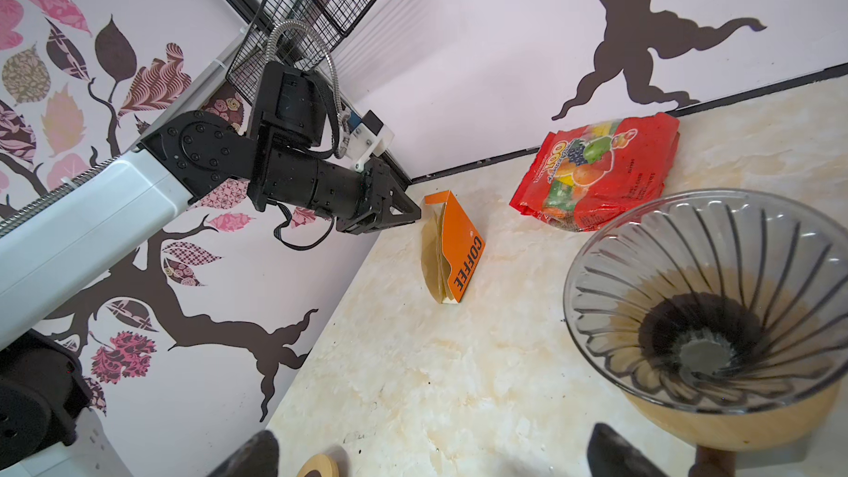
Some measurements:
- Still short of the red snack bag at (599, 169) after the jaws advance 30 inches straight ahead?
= nope
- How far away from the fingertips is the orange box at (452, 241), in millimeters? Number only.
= 372
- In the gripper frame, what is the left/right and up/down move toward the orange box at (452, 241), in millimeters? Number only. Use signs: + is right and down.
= [35, 91]
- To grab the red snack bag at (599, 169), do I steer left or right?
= right
